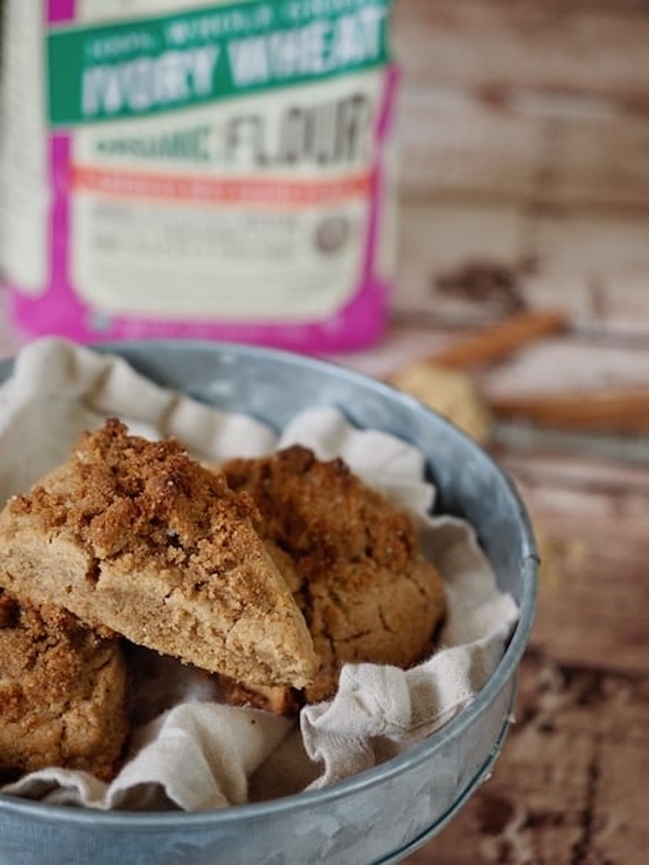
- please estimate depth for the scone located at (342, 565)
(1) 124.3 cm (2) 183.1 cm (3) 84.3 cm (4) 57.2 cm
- 4
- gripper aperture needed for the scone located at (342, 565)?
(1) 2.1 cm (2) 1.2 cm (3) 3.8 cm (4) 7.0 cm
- 4
